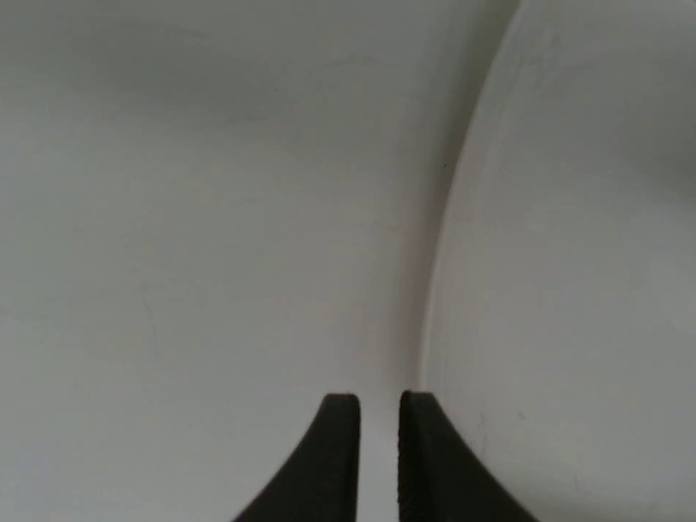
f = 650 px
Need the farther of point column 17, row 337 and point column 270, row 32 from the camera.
point column 270, row 32
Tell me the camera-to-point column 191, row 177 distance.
about 231 mm
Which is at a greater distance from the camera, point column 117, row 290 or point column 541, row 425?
point column 541, row 425
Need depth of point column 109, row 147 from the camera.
about 222 mm
